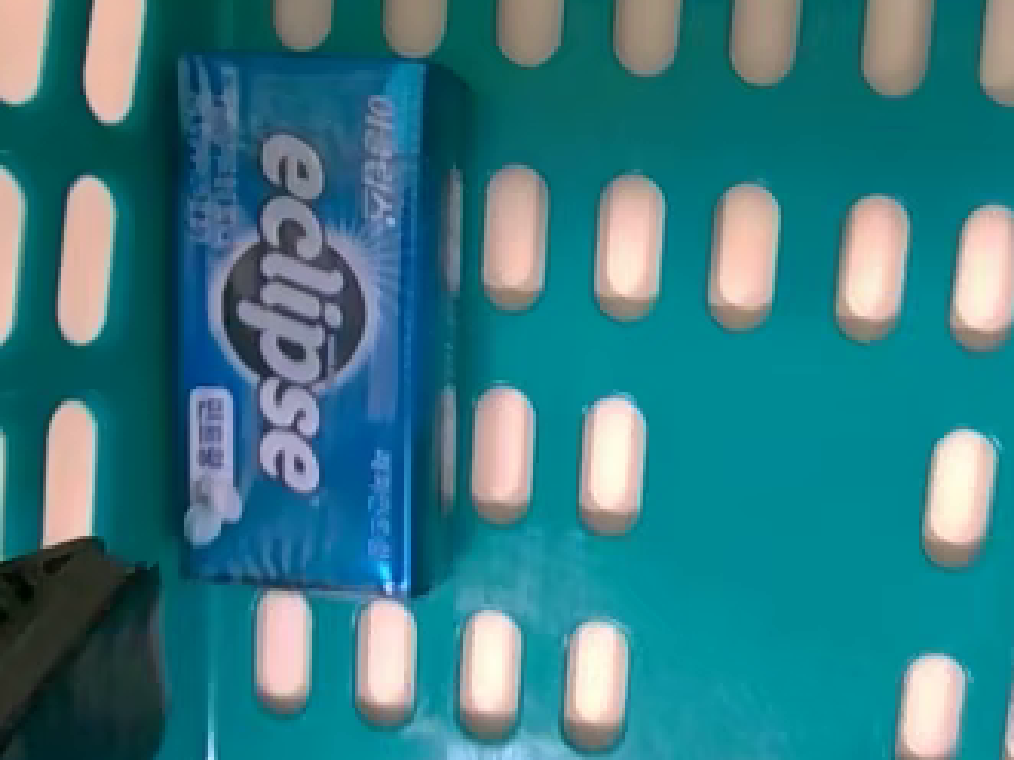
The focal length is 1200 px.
How far does the blue box at 317,194 lie from the point of view of this shot, in cm? 16.8 cm
Could you tell me how long the blue box at 317,194 is in the real world, in cm? 7.5 cm
To grasp the blue box at 317,194, what opening width is needed, in cm? 3.9 cm
